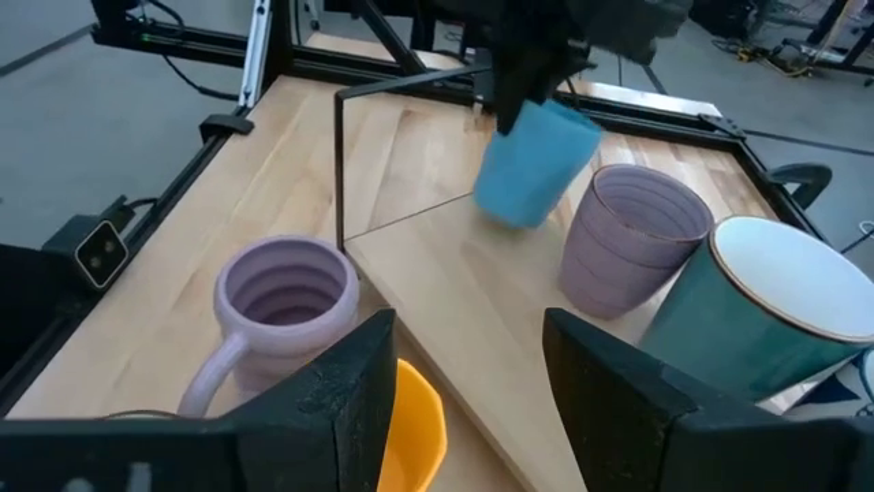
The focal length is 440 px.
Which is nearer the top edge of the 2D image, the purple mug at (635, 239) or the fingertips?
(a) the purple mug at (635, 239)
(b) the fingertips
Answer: a
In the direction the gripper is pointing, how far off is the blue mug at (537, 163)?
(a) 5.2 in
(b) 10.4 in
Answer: b
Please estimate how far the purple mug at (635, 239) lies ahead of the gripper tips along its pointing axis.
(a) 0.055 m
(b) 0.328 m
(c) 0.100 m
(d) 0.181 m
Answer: d
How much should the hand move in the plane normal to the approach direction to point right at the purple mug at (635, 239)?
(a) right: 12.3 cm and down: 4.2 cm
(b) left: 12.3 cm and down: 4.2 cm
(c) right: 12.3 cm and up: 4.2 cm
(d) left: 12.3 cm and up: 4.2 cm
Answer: a
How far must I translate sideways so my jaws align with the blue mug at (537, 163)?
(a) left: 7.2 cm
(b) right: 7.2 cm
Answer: b
